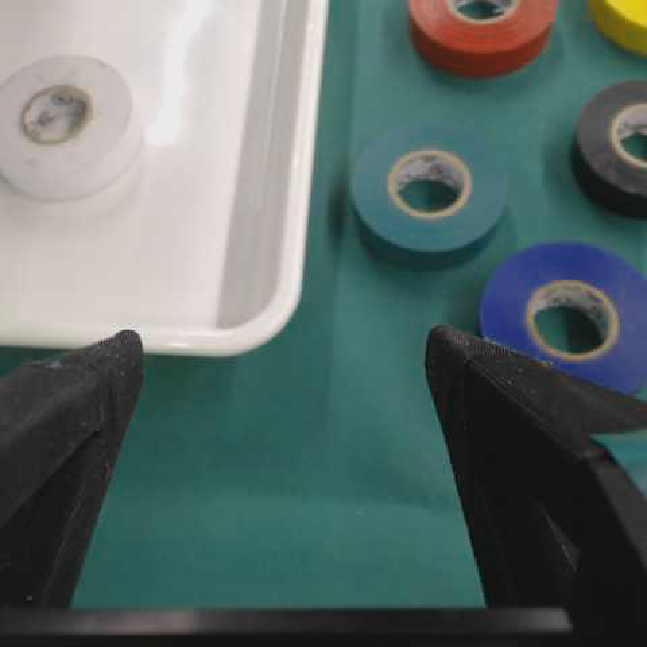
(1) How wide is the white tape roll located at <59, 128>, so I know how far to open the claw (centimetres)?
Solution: 7.5 cm
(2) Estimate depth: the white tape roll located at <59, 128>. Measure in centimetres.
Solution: 42.1 cm
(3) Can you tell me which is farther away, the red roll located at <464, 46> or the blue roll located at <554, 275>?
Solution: the red roll
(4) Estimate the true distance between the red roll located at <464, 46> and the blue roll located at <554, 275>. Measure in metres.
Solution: 0.131 m
